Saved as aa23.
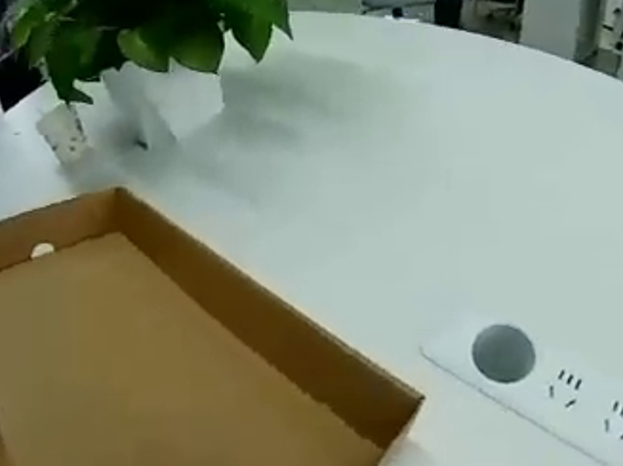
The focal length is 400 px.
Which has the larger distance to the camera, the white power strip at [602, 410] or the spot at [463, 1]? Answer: the spot at [463, 1]
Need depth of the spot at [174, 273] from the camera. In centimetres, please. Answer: 27.6 cm
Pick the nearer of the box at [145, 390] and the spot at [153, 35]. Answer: the box at [145, 390]
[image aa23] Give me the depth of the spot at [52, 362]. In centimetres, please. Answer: 19.9 cm
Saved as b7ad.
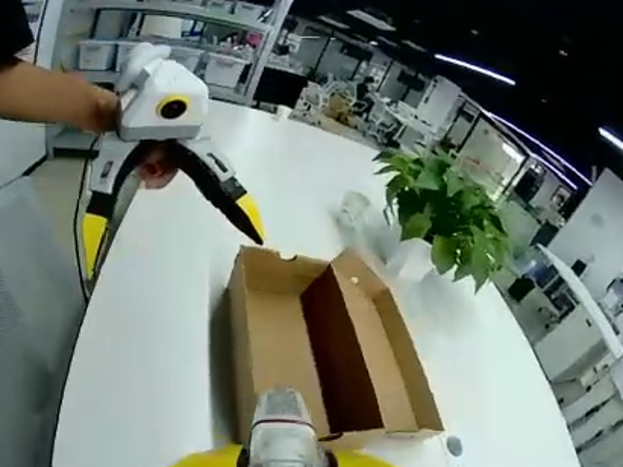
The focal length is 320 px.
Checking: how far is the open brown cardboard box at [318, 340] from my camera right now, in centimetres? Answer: 48.1 cm
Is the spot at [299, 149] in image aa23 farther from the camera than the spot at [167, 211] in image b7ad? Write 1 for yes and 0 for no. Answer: 0
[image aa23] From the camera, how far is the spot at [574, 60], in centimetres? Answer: 217.0 cm
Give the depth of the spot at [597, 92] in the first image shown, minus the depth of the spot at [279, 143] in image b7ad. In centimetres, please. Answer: -77.4 cm
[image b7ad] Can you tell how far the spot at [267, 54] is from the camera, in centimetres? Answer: 190.1 cm
